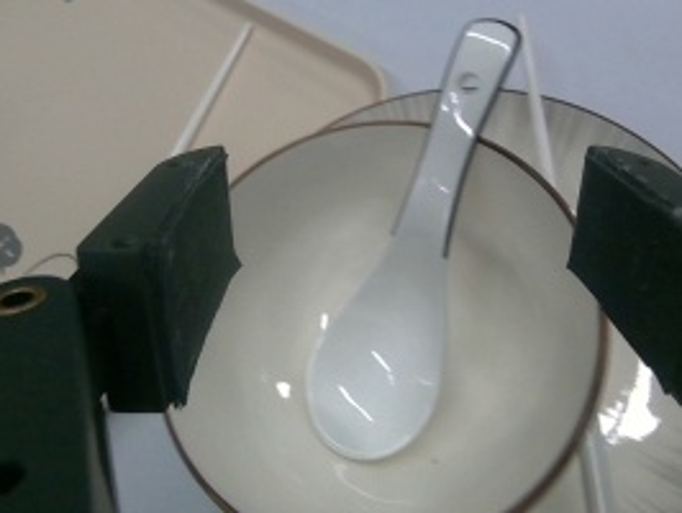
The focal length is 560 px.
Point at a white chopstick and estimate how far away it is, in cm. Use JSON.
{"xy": [214, 91], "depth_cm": 29.0}
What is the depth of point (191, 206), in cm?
8.3
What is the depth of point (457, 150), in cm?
15.8
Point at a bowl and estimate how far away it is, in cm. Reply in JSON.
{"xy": [316, 201], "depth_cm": 17.9}
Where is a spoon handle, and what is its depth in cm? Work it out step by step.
Location: (485, 50)
Opposite edges: (419, 236), (495, 21)
Apparent size = √((495 − 419)² + (236 − 21)²) = 228 px
True size ≈ 6.5 cm
Depth = focal length × true size / apparent size = 560 × 6.5 / 228 = 16.0 cm
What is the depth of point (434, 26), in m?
0.294
